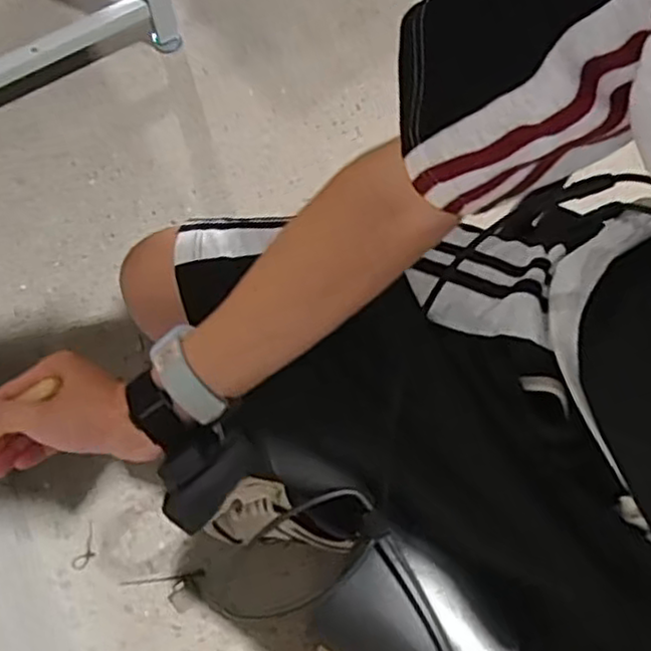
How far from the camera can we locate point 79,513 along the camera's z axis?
37.59 inches

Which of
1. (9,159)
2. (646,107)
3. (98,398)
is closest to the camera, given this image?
(646,107)

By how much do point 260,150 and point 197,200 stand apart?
13.4 centimetres

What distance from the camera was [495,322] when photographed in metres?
0.478

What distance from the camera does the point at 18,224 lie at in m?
1.129

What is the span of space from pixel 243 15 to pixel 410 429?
3.453 feet

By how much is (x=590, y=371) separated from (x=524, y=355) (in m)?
0.064

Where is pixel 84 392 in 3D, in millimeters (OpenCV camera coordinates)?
(-162, 42, 477)

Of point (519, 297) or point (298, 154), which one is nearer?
point (519, 297)

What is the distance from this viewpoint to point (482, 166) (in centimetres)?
33.4

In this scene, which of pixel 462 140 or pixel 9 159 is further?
pixel 9 159

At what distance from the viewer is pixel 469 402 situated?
0.475 m

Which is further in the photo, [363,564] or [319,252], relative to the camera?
[363,564]

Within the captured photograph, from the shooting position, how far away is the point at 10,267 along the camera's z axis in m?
1.088

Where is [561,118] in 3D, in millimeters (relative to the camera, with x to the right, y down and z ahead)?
(97, -87, 288)

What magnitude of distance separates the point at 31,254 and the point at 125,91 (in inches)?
13.90

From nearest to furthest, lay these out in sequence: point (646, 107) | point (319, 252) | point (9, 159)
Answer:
point (646, 107)
point (319, 252)
point (9, 159)

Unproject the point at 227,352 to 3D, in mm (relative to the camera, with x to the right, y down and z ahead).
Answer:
(-62, 14, 445)

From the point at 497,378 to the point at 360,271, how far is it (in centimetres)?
12.2

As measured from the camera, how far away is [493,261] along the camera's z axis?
19.52 inches

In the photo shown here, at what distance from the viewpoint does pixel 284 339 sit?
443 millimetres

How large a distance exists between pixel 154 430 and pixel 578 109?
314 mm

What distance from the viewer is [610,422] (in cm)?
40.7
